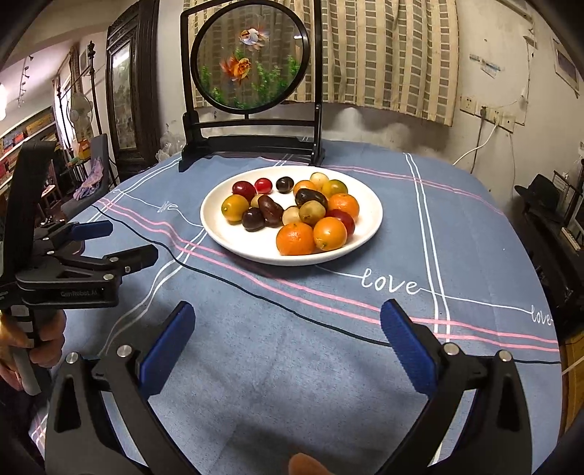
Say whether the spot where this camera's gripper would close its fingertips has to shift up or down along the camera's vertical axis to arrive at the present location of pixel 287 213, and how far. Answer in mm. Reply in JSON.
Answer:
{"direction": "up", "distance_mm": 67}

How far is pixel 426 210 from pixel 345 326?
0.252 meters

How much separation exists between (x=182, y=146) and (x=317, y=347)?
158.1cm

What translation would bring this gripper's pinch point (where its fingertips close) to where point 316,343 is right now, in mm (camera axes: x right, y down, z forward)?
(22, 54, 49)

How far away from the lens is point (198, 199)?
381 mm

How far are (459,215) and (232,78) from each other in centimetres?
54.6

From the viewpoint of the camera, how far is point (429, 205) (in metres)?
0.329

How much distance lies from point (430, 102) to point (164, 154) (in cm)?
147.1

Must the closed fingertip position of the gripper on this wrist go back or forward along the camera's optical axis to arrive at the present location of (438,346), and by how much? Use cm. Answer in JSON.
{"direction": "back", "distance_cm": 6.6}

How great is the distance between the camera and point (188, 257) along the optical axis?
265 mm

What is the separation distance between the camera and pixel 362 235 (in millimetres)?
265

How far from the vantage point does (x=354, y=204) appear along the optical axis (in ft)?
0.926

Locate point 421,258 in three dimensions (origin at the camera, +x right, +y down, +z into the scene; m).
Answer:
(0.164, 0.024, 0.244)

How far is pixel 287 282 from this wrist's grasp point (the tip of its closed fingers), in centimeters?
10.6

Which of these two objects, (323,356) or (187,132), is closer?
(323,356)

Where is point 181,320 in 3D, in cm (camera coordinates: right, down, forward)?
(-4.9, 3.7, 8.9)

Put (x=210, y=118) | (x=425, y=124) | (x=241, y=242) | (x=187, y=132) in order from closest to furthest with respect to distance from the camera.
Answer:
(x=241, y=242)
(x=187, y=132)
(x=425, y=124)
(x=210, y=118)

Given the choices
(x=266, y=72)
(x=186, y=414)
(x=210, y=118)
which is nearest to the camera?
(x=186, y=414)

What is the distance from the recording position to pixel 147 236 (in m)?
0.300

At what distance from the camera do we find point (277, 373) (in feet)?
0.520

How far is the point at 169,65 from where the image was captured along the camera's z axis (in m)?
1.017

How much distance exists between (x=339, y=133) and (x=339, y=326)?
1.044 meters

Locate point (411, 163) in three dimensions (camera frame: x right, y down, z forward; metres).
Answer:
(0.299, -0.184, 0.467)

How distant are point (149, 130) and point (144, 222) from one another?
1.369m

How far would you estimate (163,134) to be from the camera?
135.8 centimetres

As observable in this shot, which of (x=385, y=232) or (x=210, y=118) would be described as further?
(x=210, y=118)
